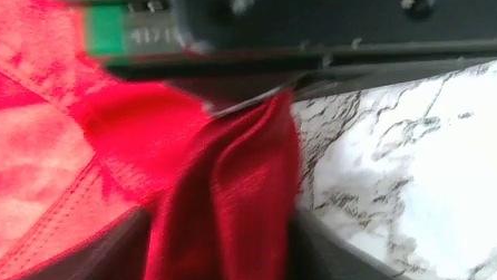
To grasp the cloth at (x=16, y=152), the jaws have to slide left.
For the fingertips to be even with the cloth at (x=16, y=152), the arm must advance 4cm.
